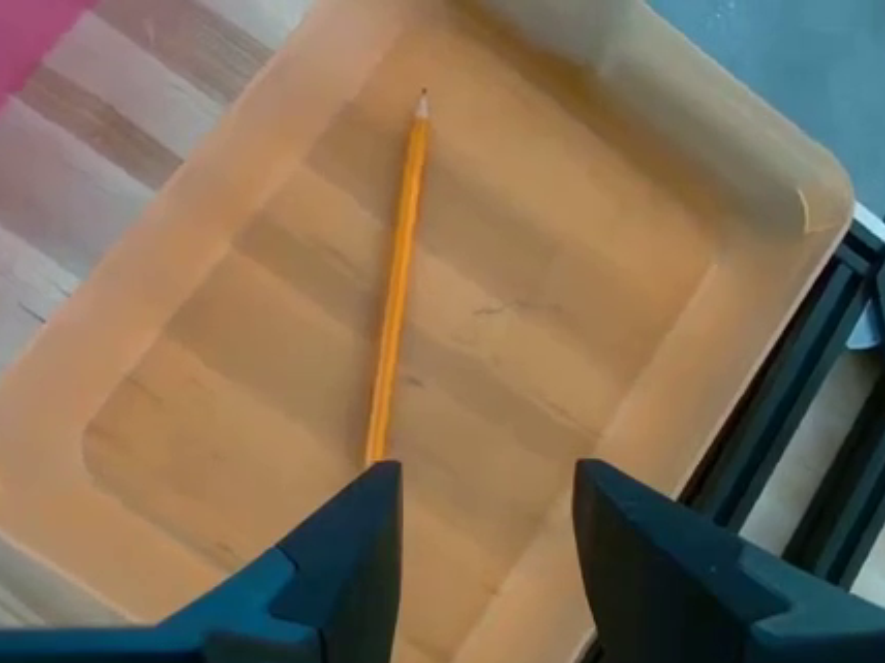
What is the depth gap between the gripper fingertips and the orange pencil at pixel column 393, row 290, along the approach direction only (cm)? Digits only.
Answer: 16.6
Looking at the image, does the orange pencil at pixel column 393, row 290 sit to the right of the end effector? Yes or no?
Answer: no
